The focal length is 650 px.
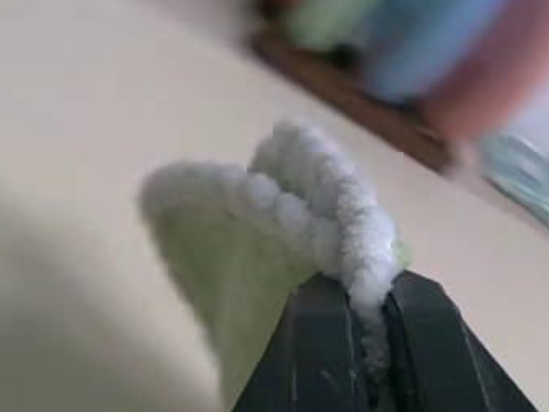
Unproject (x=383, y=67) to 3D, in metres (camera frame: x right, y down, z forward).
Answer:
(0.084, -0.106, 0.497)

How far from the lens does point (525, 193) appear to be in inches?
25.46

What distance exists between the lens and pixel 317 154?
4.18 inches

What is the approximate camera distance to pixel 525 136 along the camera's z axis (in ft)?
2.568

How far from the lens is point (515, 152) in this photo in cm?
70.4

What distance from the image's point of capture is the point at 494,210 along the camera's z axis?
584 mm

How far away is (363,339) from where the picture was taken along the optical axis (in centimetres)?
7.7

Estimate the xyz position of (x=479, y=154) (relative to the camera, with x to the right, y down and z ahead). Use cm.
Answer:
(21.7, -5.4, 67.5)

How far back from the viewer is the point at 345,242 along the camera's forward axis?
8.7 centimetres

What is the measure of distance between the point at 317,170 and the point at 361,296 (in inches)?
1.15

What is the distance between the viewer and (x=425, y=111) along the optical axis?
0.544 m

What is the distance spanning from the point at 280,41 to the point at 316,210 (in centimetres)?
42.3

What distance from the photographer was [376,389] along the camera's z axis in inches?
2.90

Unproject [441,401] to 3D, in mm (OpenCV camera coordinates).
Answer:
(17, 20, 63)

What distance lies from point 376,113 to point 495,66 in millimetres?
97
